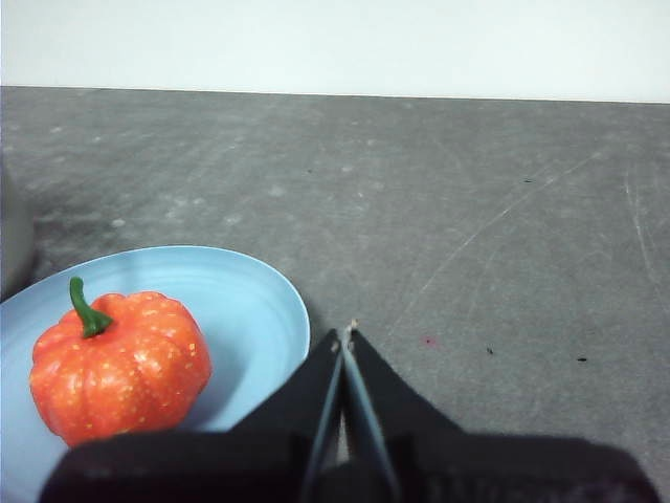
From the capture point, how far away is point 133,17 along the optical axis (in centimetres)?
73.5

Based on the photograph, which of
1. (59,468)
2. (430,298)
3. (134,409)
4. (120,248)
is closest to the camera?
(59,468)

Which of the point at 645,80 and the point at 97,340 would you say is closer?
the point at 97,340

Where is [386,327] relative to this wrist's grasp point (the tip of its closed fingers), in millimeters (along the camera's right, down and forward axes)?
(28, 25, 173)

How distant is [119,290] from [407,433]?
30.1 centimetres

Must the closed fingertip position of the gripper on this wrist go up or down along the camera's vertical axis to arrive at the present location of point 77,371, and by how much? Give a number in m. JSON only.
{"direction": "down", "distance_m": 0.027}

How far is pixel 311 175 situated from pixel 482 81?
1.171 feet

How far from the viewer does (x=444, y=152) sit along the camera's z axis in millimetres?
540

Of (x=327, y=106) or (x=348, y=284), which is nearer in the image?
(x=348, y=284)

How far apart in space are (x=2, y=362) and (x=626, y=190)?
20.26 inches

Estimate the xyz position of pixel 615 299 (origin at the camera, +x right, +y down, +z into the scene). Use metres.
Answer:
(0.185, 0.033, 0.323)

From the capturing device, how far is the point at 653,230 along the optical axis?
1.286 ft

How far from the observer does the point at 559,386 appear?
0.869 feet

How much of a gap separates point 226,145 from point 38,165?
0.682 feet

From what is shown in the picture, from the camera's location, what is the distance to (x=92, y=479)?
0.052 meters

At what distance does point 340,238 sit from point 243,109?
0.380m

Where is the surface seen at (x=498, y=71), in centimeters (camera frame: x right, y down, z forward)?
(22.6, -26.0, 69.0)

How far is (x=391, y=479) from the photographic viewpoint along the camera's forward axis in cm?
7.2

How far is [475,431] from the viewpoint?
0.798 feet

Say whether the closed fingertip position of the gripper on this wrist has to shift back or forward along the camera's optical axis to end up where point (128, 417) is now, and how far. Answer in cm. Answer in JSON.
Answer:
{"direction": "forward", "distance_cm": 7.0}

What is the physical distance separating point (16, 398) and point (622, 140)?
62.2 cm

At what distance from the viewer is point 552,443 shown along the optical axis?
5.7 centimetres

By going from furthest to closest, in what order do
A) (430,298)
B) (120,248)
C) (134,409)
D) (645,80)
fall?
(645,80), (120,248), (430,298), (134,409)

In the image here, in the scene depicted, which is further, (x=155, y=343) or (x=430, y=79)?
(x=430, y=79)

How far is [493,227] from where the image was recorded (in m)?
0.403

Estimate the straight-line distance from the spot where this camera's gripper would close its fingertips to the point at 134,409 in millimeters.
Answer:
122

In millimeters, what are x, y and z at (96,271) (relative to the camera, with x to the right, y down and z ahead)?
(-171, 15, 328)
